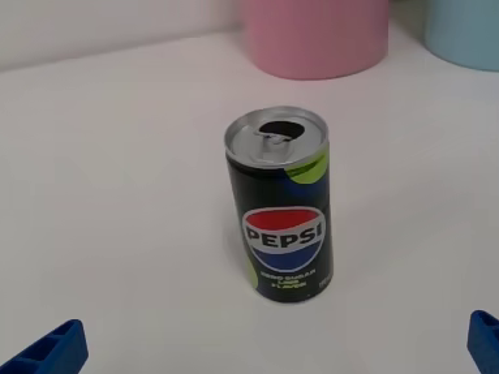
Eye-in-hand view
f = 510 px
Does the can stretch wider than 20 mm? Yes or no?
Yes

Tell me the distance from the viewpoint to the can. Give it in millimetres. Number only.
250

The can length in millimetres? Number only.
112

